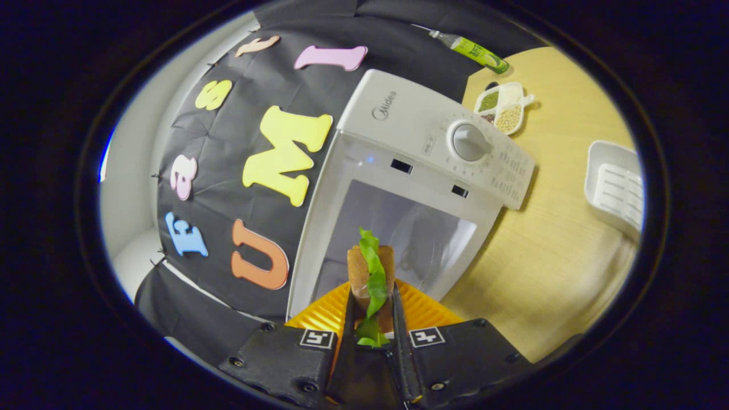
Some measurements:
is the surface at (x=279, y=326) further away than 12 centimeters from cam
Reply YES or NO.
NO

What is the distance between the camera and the surface at (x=307, y=121), in cm?
53.9 centimeters

is the surface at (x=231, y=229) closer than 100 centimeters to the camera
Reply YES or NO.
YES

Give the 3D distance separating the surface at (x=279, y=326) and the surface at (x=312, y=229). I need it in cm.
10.9 centimeters

checking depth order, the surface at (x=335, y=126) or the surface at (x=312, y=229) nearer the camera?
The surface at (x=312, y=229)

